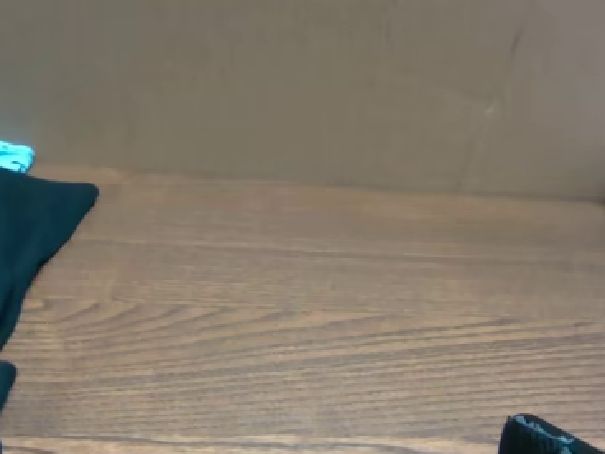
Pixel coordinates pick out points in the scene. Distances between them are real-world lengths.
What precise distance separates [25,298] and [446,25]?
47.5cm

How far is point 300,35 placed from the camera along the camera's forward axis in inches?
21.45

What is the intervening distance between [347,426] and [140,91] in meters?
0.399

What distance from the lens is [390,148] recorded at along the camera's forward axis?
63.6 cm

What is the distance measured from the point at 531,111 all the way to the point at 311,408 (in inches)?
18.64

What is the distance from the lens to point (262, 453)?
0.290 metres

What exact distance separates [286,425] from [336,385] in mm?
50

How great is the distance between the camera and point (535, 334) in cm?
43.9

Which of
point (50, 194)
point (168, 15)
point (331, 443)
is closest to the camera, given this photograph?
point (331, 443)

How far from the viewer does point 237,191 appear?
0.584 m

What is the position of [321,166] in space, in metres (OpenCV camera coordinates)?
(0.020, -0.070, 0.634)

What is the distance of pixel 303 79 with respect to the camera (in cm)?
57.2

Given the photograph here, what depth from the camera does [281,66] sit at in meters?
0.560

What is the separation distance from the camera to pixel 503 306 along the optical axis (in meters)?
0.468

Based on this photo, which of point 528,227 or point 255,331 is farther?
point 528,227

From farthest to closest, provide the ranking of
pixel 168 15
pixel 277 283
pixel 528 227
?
pixel 528 227, pixel 168 15, pixel 277 283

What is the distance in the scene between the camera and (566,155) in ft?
2.248

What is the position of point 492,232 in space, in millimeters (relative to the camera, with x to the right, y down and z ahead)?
(202, 7, 597)

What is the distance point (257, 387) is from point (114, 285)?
0.145 meters

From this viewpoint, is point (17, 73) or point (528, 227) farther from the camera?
point (528, 227)

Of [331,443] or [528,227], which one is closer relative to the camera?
[331,443]

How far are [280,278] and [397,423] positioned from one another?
161 mm

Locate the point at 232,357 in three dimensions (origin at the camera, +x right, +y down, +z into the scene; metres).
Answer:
(-0.047, 0.088, 0.352)
